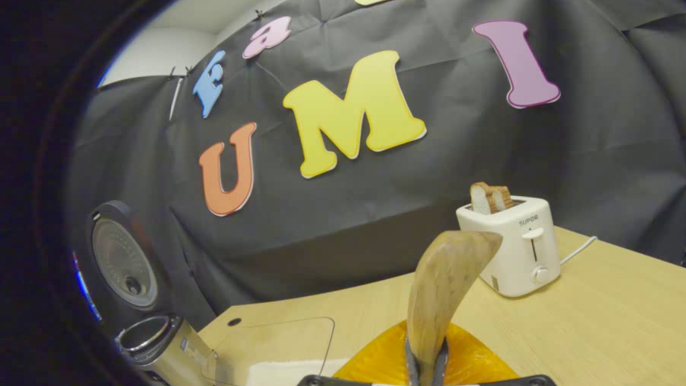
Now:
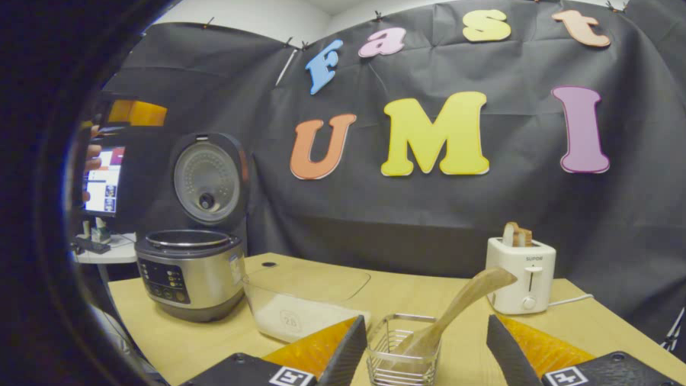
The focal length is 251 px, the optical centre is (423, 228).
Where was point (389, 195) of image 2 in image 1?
[322, 199]
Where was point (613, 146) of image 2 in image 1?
[556, 73]
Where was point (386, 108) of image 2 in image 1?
[286, 101]
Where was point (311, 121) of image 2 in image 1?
[211, 147]
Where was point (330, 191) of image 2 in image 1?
[257, 218]
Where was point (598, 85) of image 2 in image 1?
[521, 18]
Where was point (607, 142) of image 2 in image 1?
[549, 69]
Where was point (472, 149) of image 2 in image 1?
[399, 113]
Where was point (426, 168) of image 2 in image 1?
[352, 152]
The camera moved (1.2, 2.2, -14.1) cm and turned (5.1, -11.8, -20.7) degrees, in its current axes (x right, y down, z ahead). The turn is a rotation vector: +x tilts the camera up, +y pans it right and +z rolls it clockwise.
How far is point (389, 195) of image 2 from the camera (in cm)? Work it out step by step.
In image 1: (322, 199)
Lens distortion: small
Corrected for the turn = (322, 199) rotated by (-5.1, 11.8, 20.7) degrees = (389, 199)
Shift in y = 199 - 195 = 4 px, too small to triangulate
Depth ~ 79.5 cm
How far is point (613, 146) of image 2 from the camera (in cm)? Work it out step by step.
In image 1: (556, 73)
Lens distortion: too large to triangulate
Depth ~ 53.5 cm
